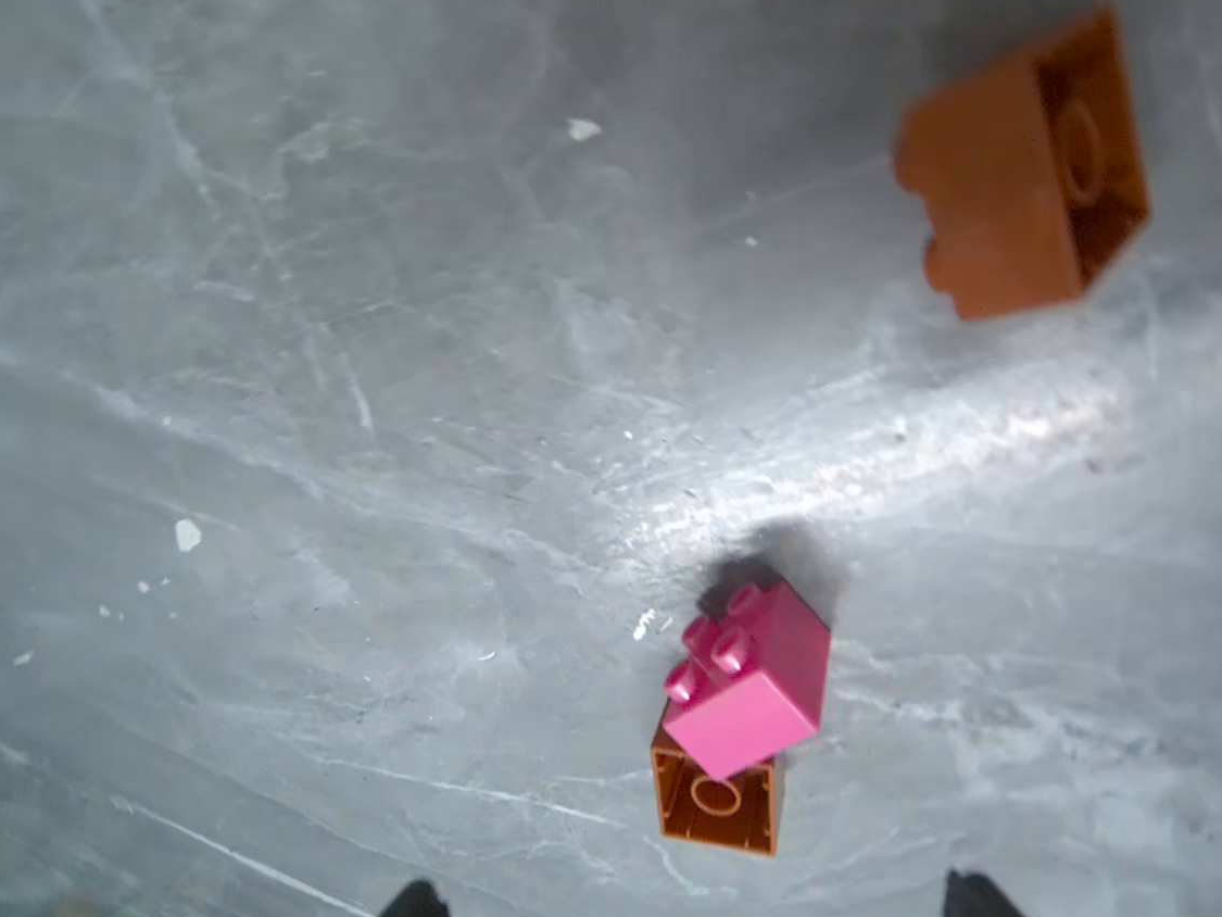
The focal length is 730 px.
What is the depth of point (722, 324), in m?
0.15
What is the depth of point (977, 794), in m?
0.19
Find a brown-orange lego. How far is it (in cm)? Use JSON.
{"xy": [1021, 143], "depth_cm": 9.9}
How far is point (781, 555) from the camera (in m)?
0.18
